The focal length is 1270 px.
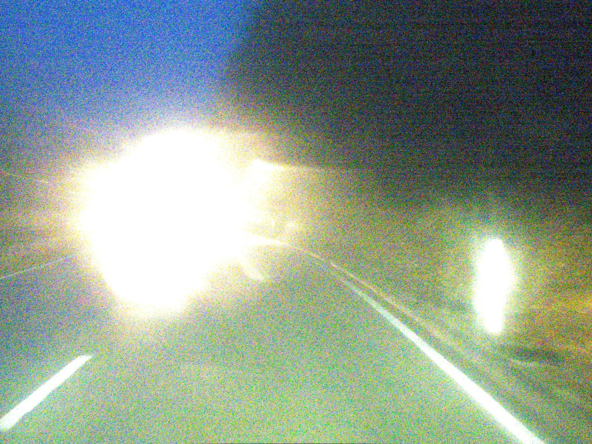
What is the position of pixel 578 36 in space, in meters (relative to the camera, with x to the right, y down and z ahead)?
(5.63, -3.66, 25.28)

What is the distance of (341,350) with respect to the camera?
13.3 m

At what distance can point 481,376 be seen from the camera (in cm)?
1106

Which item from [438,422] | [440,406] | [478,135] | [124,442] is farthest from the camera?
[478,135]

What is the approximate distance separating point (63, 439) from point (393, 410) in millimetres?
2624

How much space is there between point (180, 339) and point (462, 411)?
5.34m

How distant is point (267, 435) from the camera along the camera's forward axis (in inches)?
329

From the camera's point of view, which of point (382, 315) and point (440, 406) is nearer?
point (440, 406)

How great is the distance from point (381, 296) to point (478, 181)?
12.3m

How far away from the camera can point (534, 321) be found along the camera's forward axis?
1510 centimetres

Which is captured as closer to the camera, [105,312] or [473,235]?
[105,312]

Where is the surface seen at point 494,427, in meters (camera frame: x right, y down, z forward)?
(1.37, 1.40, 8.73)

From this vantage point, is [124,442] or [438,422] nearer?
[124,442]

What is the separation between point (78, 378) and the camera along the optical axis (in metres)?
11.1

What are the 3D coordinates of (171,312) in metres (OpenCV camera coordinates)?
(-1.76, 1.25, 17.79)

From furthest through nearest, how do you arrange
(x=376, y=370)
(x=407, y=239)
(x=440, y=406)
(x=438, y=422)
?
(x=407, y=239), (x=376, y=370), (x=440, y=406), (x=438, y=422)

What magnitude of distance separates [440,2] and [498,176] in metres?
5.98

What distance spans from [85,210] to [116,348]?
38.9 m

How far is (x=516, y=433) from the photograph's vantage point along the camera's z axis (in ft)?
28.0

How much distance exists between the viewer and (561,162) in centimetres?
2550

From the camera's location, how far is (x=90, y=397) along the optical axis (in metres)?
9.97

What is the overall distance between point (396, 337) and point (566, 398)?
490cm

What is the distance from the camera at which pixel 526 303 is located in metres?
17.8
